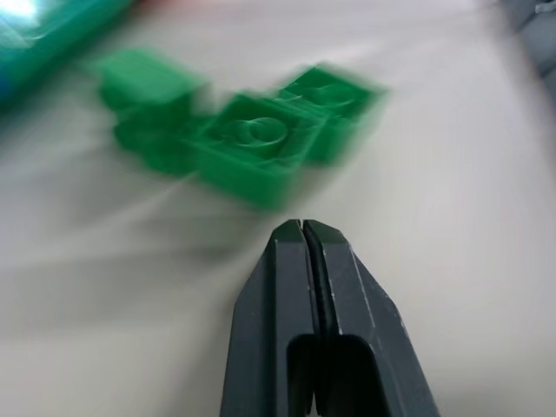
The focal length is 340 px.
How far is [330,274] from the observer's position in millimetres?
69

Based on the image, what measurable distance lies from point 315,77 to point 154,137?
0.068 metres

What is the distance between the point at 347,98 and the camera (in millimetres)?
136

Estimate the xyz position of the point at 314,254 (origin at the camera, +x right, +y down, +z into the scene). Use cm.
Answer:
(0.8, 1.0, 7.7)

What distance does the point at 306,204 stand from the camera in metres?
0.126

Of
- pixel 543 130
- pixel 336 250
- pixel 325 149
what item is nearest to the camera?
pixel 336 250

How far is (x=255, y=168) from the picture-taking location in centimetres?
10.0

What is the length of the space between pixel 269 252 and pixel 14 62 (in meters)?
0.114

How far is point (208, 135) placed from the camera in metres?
0.107

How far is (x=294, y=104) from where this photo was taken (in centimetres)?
12.2

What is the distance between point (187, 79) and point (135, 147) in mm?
30

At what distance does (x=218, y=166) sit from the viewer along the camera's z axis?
10.5cm

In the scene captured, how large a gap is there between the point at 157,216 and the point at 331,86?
3.31 inches

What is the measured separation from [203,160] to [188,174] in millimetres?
24

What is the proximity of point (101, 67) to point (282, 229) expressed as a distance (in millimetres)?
82

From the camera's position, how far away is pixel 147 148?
119 millimetres

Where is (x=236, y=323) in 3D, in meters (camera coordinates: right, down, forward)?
(-0.008, 0.021, 0.063)

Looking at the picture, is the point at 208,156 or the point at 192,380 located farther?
the point at 208,156

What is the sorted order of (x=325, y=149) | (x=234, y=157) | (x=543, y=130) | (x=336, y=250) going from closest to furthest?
(x=336, y=250) < (x=234, y=157) < (x=325, y=149) < (x=543, y=130)

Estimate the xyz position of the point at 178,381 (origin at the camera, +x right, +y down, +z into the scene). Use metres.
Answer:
(-0.025, 0.043, 0.084)

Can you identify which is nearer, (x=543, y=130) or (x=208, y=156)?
(x=208, y=156)

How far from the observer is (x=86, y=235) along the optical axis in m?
0.112

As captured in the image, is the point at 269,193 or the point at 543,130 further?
the point at 543,130
